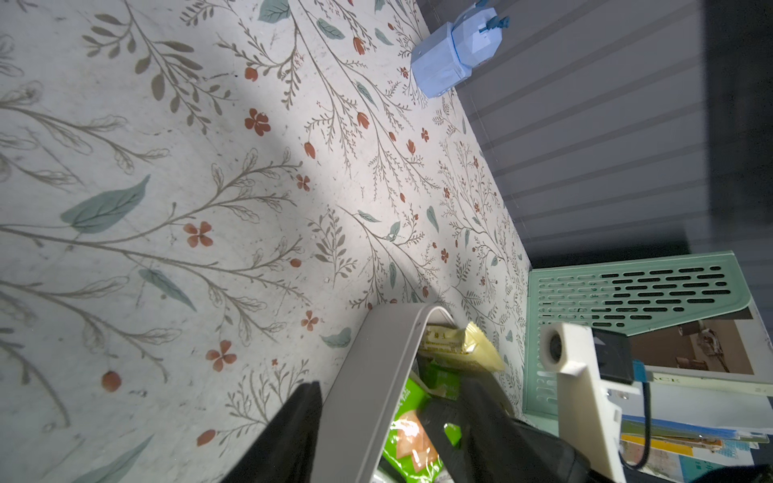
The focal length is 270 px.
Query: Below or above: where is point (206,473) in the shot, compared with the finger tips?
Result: In the shot, point (206,473) is below the finger tips.
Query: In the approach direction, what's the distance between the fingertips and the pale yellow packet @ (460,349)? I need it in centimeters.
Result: Approx. 8.4 centimeters.
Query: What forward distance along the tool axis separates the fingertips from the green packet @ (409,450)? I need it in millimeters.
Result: Around 39 millimeters forward.
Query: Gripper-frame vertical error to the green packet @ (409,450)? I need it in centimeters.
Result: Move 10.8 centimeters down.
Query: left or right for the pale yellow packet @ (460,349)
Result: The answer is right.
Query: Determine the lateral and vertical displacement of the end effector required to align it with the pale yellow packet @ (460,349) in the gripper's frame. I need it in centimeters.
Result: Move 5.6 centimeters right and 7.1 centimeters down.
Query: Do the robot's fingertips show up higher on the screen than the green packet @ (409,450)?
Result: Yes.
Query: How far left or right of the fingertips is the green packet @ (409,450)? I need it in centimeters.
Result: Approximately 1.6 centimeters right.
